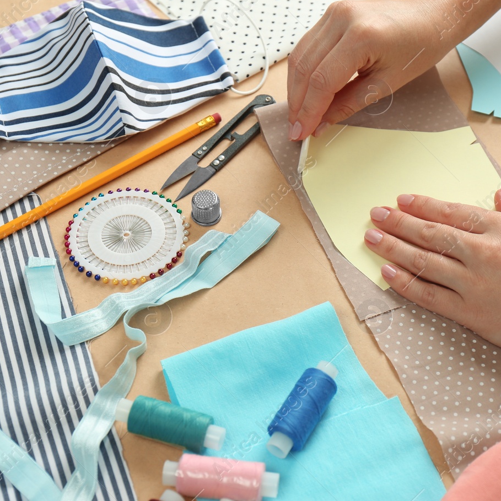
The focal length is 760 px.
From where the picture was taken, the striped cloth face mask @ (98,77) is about 50.6 cm away.
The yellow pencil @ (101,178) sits 48.1 cm from the camera.
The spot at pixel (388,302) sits 44.7 cm from the camera.
